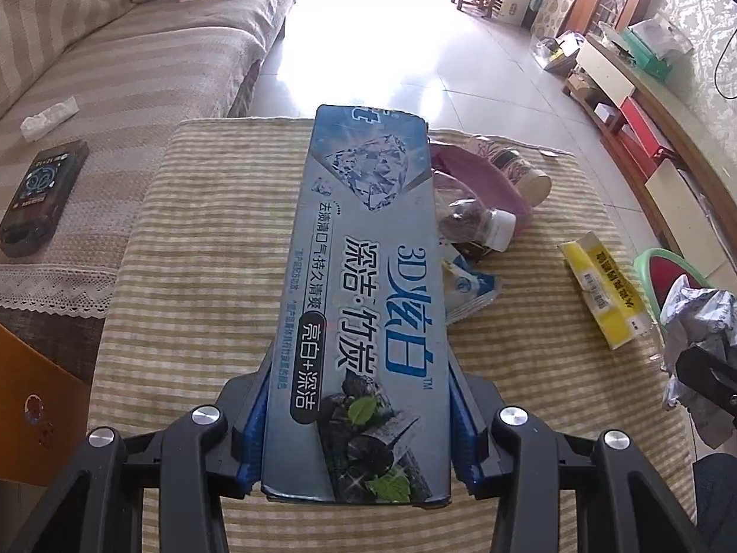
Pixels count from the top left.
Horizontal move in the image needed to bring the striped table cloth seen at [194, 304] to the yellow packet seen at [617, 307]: right.
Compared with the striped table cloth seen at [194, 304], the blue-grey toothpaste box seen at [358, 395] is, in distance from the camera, closer.
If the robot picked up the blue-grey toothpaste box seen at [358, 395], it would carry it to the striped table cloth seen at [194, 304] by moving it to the left in the frame.
